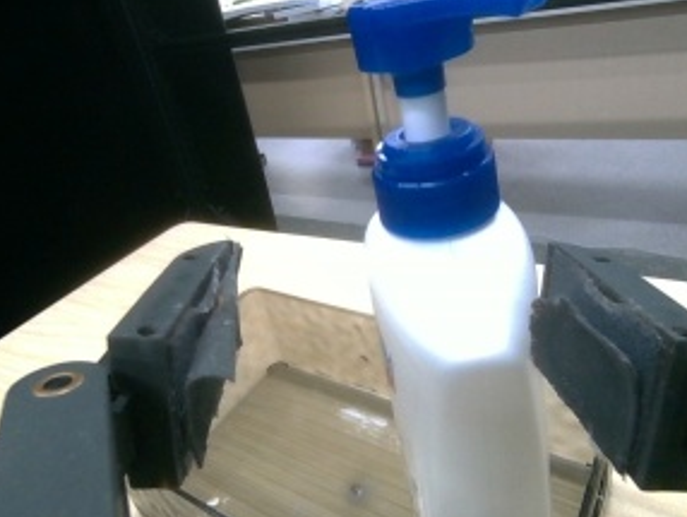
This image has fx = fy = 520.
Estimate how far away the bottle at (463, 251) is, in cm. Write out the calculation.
True size ≈ 4.6 cm
Edges: (368, 251), (529, 251)
Apparent size = 529 - 368 = 161 px
Distance from the camera = focal length · true size / apparent size = 520 · 4.6 / 161 = 14.9 cm
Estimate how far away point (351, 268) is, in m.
0.54
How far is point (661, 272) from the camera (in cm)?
132.5
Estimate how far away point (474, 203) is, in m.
0.14
